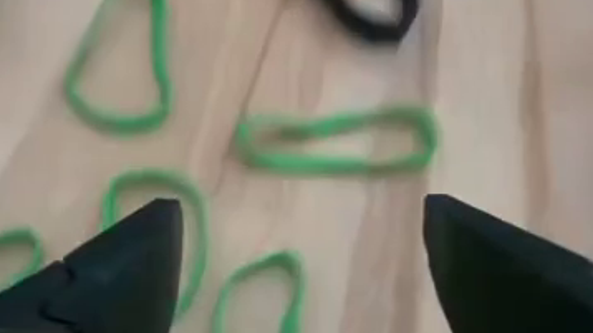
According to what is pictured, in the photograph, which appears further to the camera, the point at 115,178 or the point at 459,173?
the point at 459,173

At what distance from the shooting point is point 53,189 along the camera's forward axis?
16.6 cm

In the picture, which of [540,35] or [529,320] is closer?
[529,320]

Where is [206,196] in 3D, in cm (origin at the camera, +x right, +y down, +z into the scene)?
(-3.0, 1.0, 17.8)

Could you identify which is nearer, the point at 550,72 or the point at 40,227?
the point at 40,227

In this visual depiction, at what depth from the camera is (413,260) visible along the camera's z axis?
0.613 feet

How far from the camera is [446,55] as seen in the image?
23.7cm

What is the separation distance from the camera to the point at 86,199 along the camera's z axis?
16.8 centimetres

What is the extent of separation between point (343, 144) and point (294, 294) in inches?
2.33

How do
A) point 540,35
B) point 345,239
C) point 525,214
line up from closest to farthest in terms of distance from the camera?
point 345,239 < point 525,214 < point 540,35

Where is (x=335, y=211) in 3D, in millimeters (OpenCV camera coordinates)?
(13, 15, 188)

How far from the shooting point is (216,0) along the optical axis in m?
0.220

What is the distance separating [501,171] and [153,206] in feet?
0.512

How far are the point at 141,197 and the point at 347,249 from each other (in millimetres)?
70

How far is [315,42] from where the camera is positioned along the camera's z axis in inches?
8.73

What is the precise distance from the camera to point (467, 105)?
226 mm

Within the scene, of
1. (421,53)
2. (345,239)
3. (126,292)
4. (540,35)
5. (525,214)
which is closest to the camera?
(126,292)

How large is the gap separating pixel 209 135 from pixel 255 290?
0.057 m

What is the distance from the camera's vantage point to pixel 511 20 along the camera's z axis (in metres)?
0.259

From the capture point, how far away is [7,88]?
177mm

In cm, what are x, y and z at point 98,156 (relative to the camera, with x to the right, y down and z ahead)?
(-6.6, -0.3, 17.5)

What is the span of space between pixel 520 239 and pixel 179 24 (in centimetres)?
16.3
